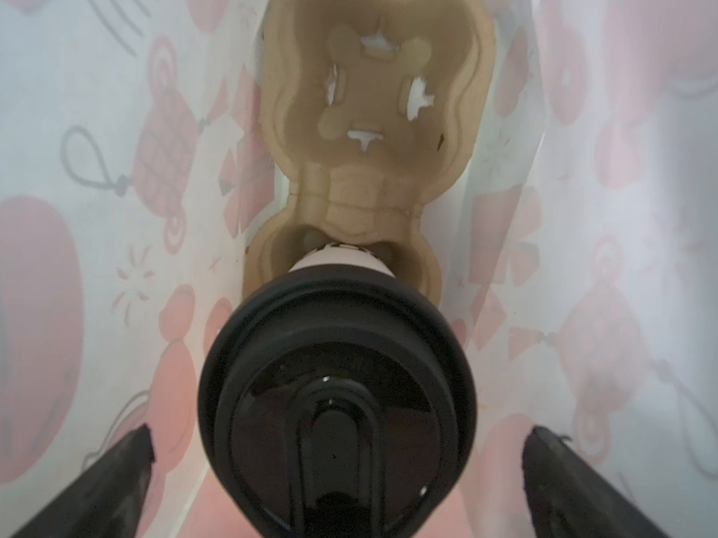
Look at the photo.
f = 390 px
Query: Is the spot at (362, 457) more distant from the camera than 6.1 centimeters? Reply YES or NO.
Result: YES
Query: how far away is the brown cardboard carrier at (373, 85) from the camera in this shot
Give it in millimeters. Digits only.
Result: 204
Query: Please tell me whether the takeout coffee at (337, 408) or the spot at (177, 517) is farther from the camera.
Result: spot at (177, 517)
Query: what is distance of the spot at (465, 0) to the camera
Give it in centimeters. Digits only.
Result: 16.1
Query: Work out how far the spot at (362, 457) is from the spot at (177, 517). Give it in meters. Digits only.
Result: 0.083
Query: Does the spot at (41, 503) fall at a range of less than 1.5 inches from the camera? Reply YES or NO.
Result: NO
